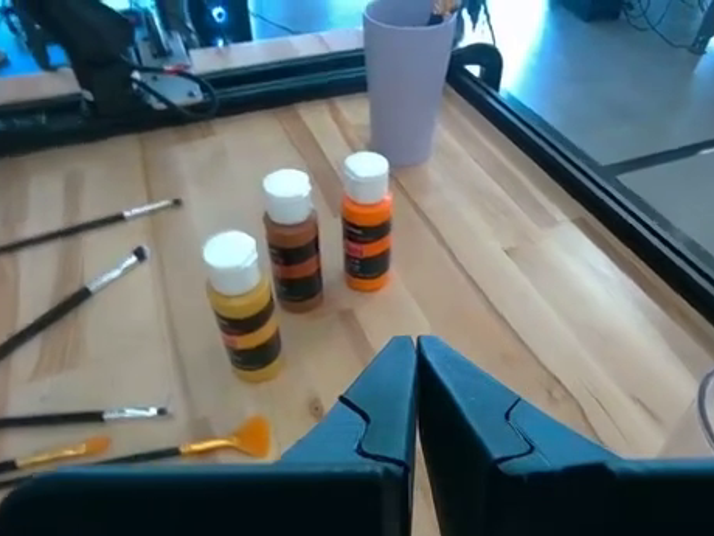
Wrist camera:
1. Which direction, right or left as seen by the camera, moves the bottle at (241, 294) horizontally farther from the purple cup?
left
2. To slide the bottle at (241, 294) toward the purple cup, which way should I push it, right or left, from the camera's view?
right
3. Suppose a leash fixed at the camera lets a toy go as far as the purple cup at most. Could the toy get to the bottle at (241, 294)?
yes
